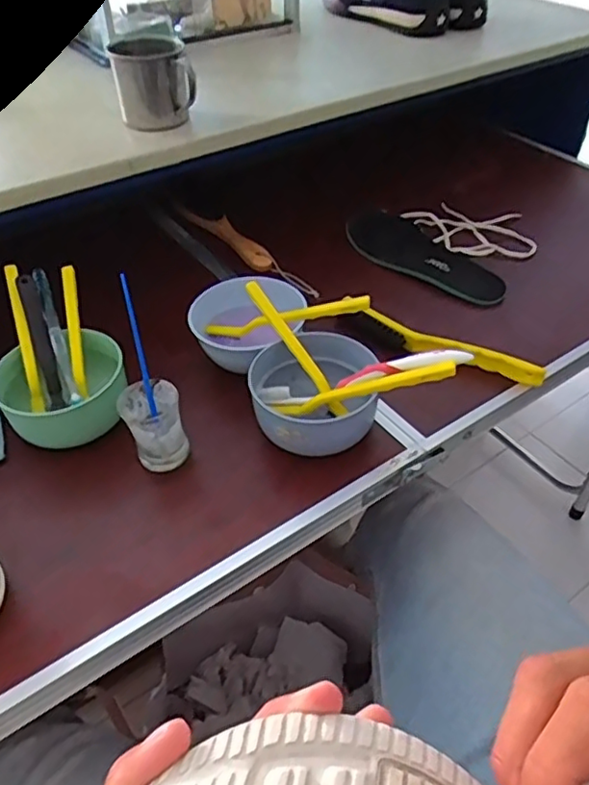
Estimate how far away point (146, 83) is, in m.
0.595
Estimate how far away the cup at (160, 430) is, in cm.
50.7
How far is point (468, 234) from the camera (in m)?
0.784
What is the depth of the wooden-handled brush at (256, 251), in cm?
75.4
